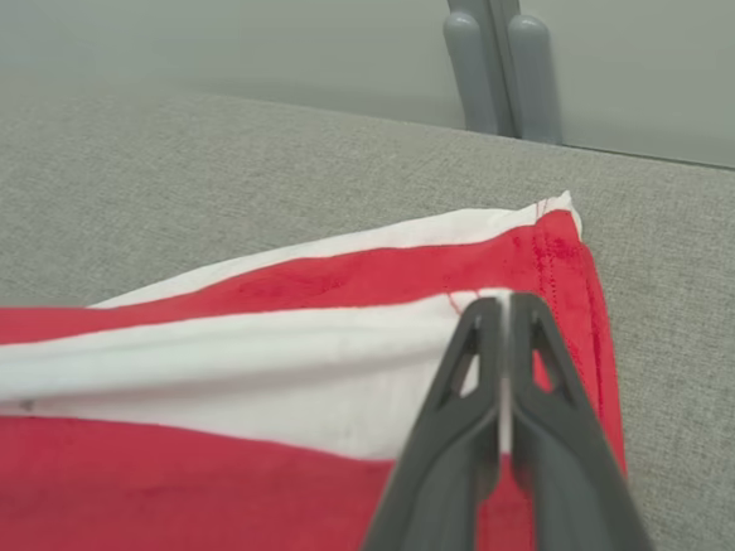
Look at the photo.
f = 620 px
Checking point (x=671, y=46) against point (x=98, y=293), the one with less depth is point (x=98, y=293).
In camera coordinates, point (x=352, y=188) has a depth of 11.9 inches.
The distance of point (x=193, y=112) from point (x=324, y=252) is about 6.6 inches.
